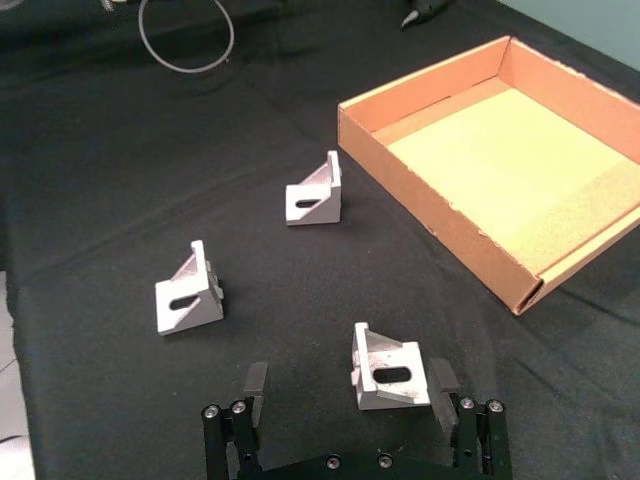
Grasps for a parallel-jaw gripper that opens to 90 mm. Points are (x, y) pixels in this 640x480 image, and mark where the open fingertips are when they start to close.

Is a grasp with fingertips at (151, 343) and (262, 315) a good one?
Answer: No

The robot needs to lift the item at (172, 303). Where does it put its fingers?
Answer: [[147, 304], [252, 279]]

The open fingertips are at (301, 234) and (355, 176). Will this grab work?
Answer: Yes

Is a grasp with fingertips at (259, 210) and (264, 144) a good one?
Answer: No

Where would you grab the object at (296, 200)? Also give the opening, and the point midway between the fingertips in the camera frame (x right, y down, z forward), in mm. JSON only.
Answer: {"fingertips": [[318, 165], [335, 234]], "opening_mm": 69, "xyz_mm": [6, -32, 294]}

